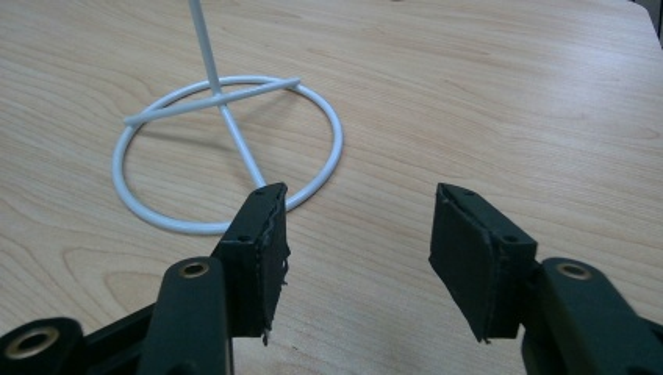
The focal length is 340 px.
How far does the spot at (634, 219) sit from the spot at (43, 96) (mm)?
377
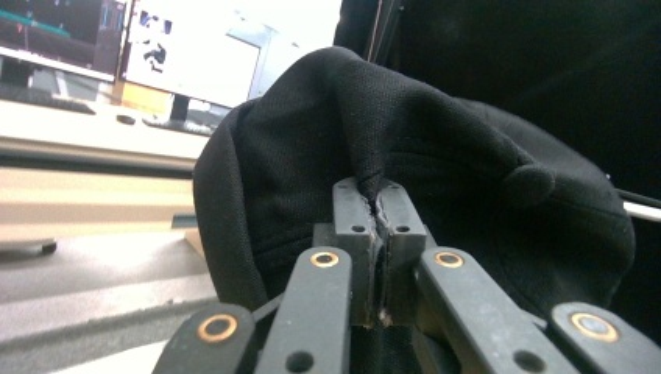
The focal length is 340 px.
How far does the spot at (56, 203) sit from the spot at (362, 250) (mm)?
1441
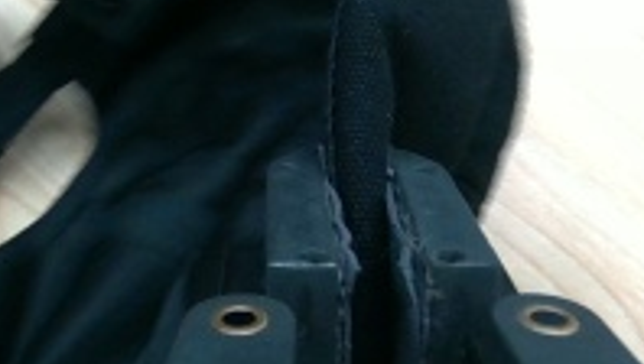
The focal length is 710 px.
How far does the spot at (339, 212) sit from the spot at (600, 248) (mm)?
173
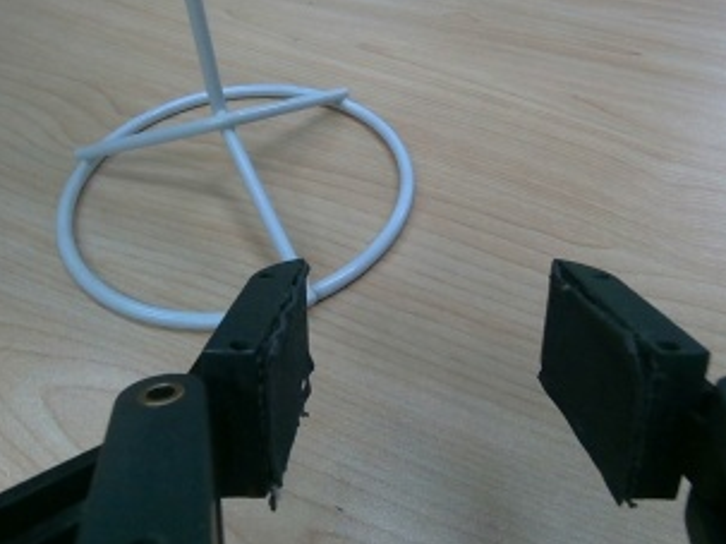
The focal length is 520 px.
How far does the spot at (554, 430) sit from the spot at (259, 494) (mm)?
95
